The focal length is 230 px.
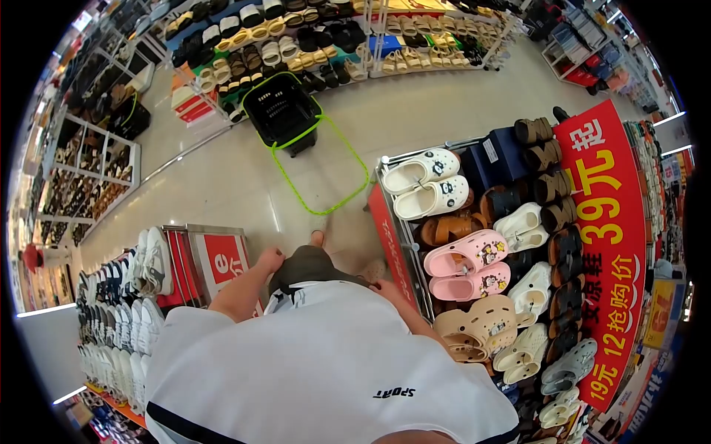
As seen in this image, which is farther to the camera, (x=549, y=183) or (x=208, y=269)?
(x=208, y=269)

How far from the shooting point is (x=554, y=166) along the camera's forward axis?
1.899 feet

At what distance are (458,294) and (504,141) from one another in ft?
1.736

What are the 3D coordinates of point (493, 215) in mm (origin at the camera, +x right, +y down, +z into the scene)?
(477, -41, 655)

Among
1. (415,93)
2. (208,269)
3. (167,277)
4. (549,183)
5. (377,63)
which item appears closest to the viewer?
(549,183)

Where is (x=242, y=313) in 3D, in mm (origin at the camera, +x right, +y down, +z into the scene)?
(-232, 182, 416)

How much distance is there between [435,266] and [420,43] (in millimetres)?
1902

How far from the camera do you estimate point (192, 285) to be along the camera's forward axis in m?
0.775

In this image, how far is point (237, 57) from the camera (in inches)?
39.80

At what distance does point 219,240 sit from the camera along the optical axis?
1074 millimetres

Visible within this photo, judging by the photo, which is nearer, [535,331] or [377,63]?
[535,331]

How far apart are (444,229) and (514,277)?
1.164 feet

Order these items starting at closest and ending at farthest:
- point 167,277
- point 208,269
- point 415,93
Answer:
1. point 167,277
2. point 208,269
3. point 415,93

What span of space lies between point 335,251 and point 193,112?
1.523 metres

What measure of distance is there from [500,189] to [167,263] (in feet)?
4.233

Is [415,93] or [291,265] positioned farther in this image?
[415,93]

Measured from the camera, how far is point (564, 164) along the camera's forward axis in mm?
583

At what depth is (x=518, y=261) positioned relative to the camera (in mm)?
655

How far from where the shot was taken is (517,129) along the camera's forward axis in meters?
0.573

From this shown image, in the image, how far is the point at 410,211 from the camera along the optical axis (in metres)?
0.668

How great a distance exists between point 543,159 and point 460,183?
0.355 meters

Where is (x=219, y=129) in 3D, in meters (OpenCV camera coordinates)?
(-1.157, -0.850, 1.596)

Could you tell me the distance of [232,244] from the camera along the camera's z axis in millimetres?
1221
